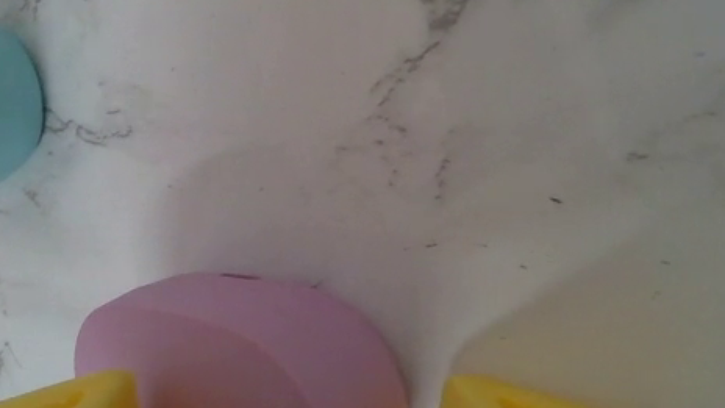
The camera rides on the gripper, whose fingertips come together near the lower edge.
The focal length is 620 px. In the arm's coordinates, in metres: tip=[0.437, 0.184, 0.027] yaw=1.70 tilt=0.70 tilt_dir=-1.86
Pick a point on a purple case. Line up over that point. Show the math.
Purple case: at (241, 366)
Spot straight below the gripper: (290, 400)
Error right in the image ≈ -0.001 m
Error up in the image ≈ 0.009 m
Image right, in the arm's axes = (cos(yaw), sin(yaw)) = (cos(1.70), sin(1.70)) = (-0.129, 0.992)
Image up, in the arm's axes = (-sin(yaw), cos(yaw)) = (-0.992, -0.129)
Move = error right × image right + error up × image up = -0.001 × (-0.129, 0.992) + 0.009 × (-0.992, -0.129) = (-0.009, -0.002) m
Goal = tip + move = (0.437, 0.184) + (-0.009, -0.002) = (0.428, 0.182) m
Length of the move = √((-0.009)² + (-0.002)²) = 0.009 m
Lined up to begin with (within 0.02 m)? 0.009 < 0.02, so yes
